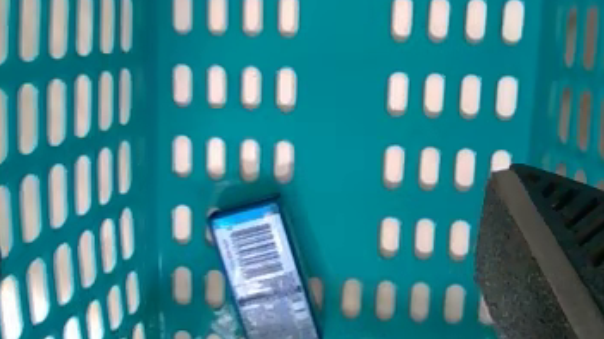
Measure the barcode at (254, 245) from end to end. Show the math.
Physical size ~ 2.5 cm
Endpoints: (250, 227), (263, 276)
Size in the image = sqrt((263 - 250)**2 + (276 - 227)**2) = 51 px
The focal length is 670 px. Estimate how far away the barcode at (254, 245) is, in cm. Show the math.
Depth = focal length * physical size / size in the image = 670 * 2.5 / 51 = 32.8 cm
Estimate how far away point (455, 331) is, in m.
0.35
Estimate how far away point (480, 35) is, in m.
0.33
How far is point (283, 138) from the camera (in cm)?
34.7
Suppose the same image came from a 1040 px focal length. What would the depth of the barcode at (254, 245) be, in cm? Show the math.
Depth = focal length * physical size / size in the image = 1040 * 2.5 / 51 = 51.0 cm
